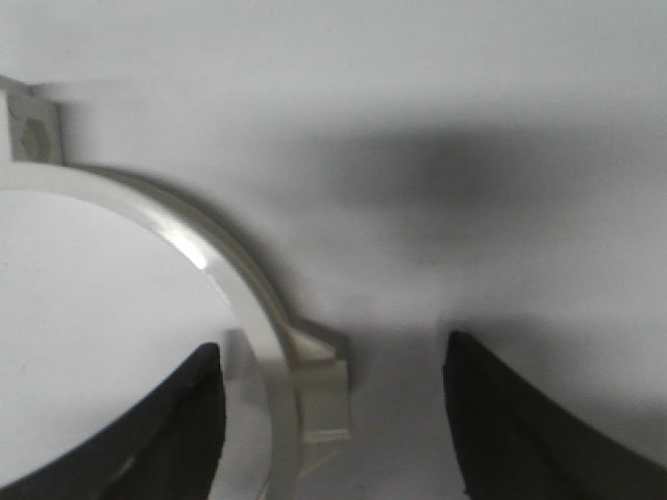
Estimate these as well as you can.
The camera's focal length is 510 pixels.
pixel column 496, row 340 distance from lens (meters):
0.128
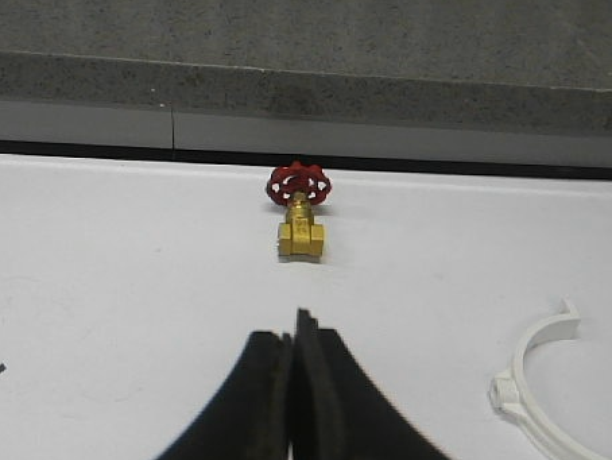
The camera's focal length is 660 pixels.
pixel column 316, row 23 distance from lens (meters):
0.605
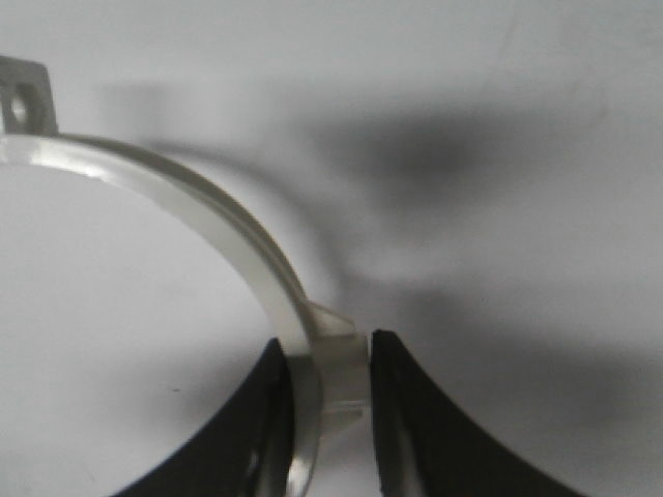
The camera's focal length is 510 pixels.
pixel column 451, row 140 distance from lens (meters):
0.150
